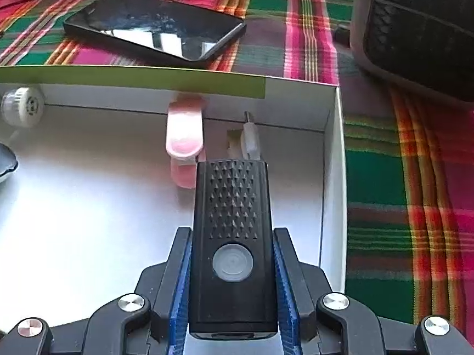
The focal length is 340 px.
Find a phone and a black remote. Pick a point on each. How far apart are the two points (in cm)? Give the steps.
Phone: at (165, 32), depth ≈ 25.2 cm
Black remote: at (232, 298), depth ≈ 9.7 cm
Difference across the image ≈ 15.0 cm
Depth difference = 25.2 - 9.7 = 15.5 cm
Total distance = sqrt(difference across the image^2 + depth difference^2) = sqrt(15.0^2 + 15.5^2) = 21.6 cm
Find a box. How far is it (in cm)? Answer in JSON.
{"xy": [61, 239], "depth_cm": 15.3}
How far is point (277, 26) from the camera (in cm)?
26.7
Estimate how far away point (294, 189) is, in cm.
16.8
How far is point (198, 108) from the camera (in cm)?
17.5
